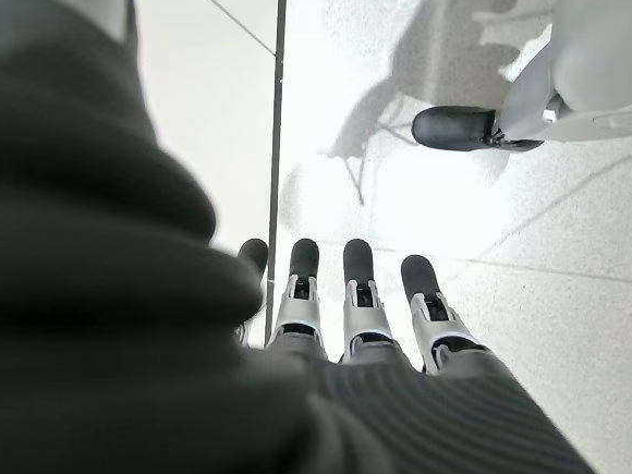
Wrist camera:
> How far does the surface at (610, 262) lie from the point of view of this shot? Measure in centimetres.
Roughly 50.5 centimetres from the viewpoint.
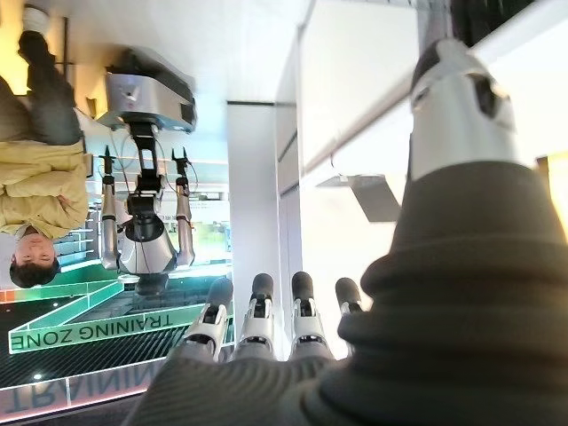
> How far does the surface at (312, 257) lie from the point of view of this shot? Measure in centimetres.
Roughly 120.8 centimetres from the viewpoint.
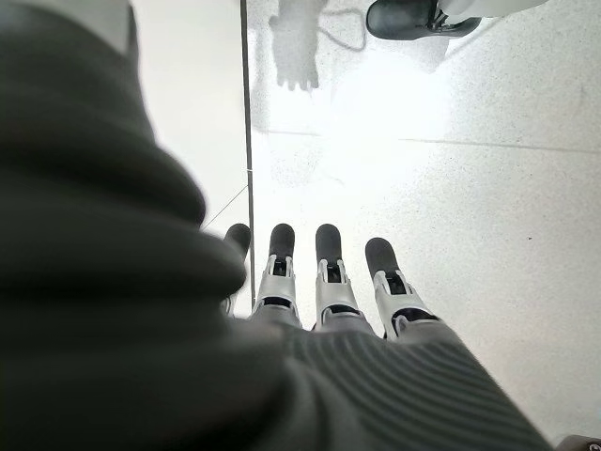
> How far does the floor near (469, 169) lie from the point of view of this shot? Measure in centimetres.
Roughly 57.3 centimetres from the viewpoint.
